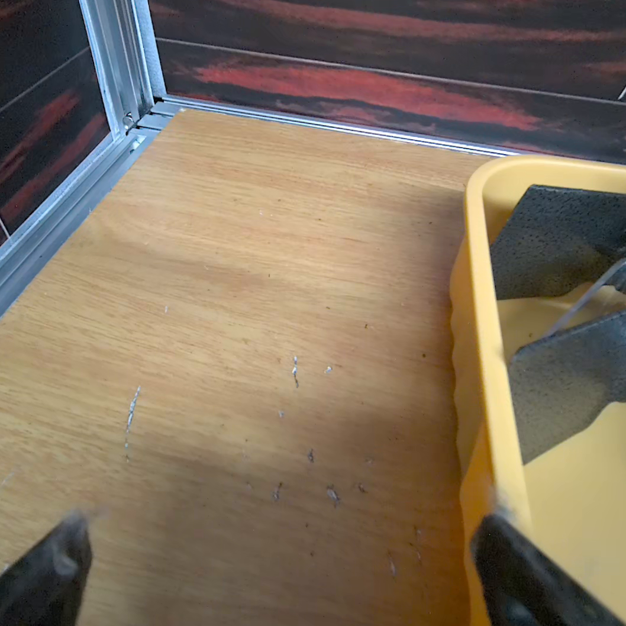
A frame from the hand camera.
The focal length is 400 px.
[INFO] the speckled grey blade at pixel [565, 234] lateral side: right
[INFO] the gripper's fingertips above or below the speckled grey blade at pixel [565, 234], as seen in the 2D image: below
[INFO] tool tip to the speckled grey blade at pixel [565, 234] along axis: 14.1cm
